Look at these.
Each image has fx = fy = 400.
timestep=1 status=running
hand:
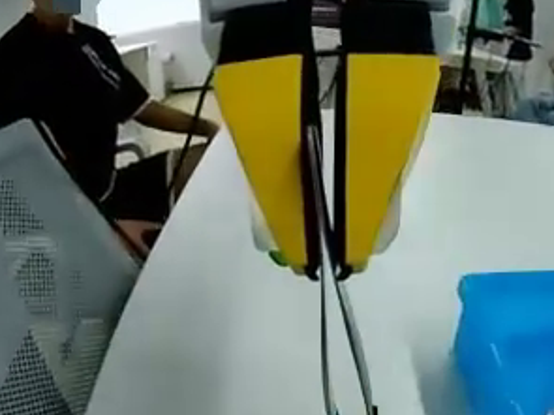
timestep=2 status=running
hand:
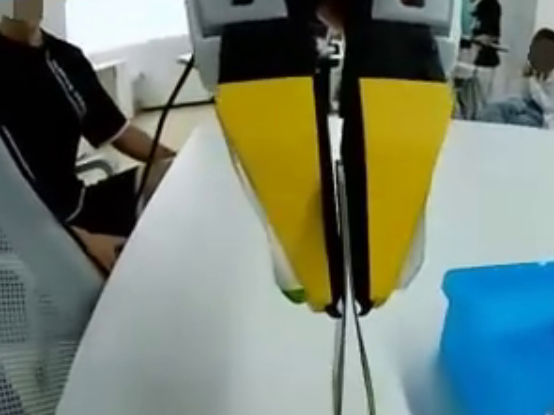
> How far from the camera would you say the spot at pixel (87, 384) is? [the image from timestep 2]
approx. 204 mm
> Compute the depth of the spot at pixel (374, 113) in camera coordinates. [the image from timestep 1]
approx. 77 mm
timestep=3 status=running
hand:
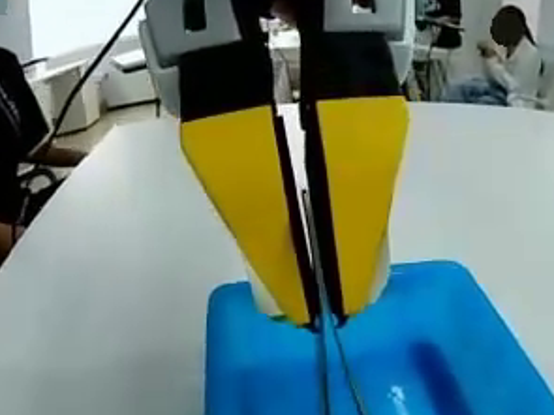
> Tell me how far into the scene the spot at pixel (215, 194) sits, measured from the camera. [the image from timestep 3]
approx. 83 mm
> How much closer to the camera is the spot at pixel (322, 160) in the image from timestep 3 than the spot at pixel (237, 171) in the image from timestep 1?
405 mm
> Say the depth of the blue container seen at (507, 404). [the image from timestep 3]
approx. 124 mm
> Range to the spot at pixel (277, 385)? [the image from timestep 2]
approx. 201 mm
